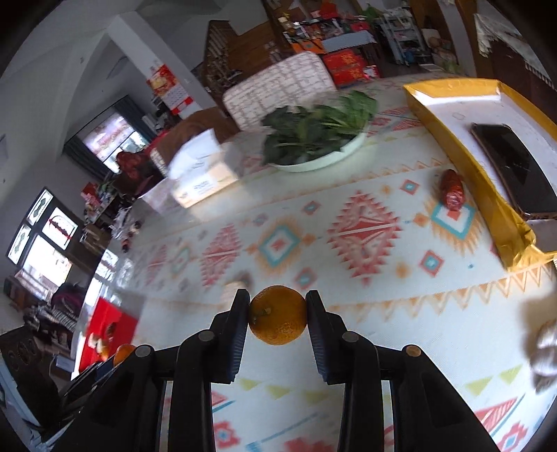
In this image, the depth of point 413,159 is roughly 19.9 cm.
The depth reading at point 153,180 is 305.8 cm.
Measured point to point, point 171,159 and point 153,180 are 271.0 cm apart.
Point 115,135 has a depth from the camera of 449.0 cm.
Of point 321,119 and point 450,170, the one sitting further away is point 321,119.
